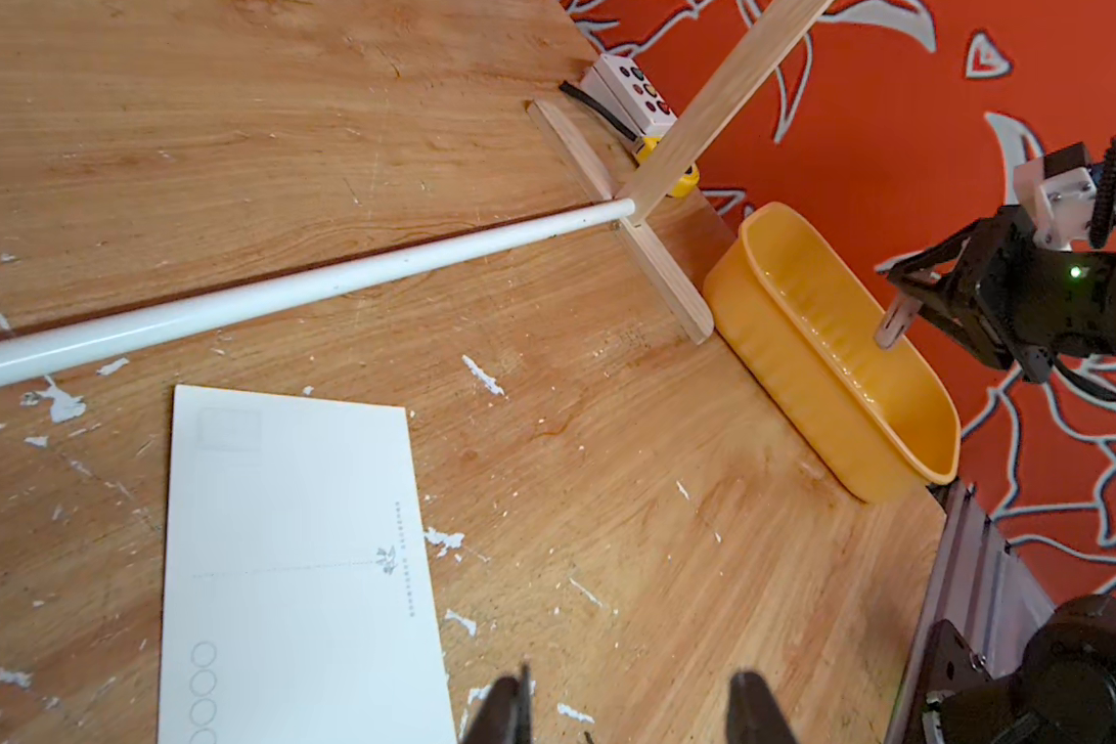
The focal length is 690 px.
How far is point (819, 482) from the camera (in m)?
0.53
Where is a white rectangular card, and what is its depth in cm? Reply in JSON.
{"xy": [304, 688], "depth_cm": 23.5}
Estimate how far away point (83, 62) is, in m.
0.32
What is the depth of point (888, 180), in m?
0.68
